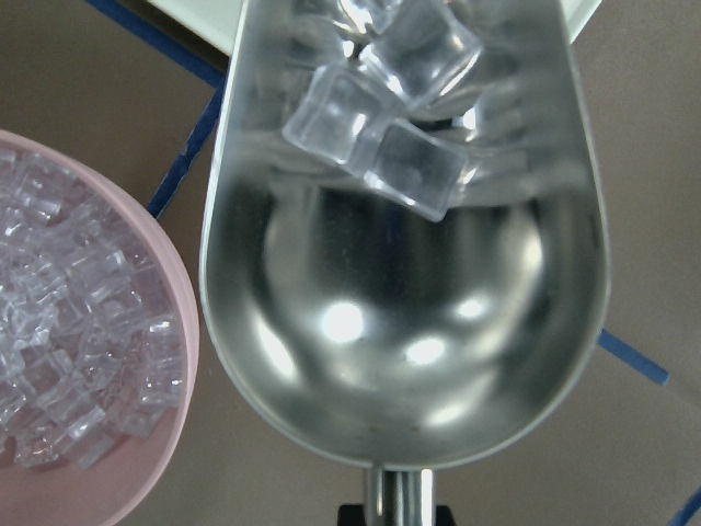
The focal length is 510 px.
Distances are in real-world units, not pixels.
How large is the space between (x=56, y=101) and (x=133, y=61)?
5.2 centimetres

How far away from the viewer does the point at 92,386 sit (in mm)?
268

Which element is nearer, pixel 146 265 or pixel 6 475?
pixel 146 265

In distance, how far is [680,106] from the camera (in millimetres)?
292

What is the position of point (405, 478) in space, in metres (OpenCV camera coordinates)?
(0.014, 0.056, 0.130)

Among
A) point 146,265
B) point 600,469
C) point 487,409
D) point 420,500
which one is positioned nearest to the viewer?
point 420,500

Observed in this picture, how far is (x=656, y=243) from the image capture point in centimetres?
30.6

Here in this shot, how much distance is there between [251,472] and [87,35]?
11.29 inches

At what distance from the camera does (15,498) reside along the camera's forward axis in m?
0.270

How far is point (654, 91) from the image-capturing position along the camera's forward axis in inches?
11.45

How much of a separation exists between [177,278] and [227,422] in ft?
0.478

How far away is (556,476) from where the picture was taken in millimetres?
333

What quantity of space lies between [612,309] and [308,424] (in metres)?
0.230

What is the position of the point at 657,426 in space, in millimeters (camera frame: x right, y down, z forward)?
(197, 107, 326)

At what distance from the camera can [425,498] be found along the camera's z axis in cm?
12.8

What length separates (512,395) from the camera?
0.616 ft

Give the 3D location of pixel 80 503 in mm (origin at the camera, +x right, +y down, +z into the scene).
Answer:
(-138, 124, 257)

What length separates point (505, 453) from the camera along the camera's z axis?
0.331 meters

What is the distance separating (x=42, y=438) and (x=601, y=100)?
1.199 ft

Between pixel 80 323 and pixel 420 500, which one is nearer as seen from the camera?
pixel 420 500

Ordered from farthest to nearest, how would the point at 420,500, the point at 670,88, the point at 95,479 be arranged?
1. the point at 670,88
2. the point at 95,479
3. the point at 420,500

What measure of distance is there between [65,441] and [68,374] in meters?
0.040

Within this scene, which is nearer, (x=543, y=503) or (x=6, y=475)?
(x=6, y=475)
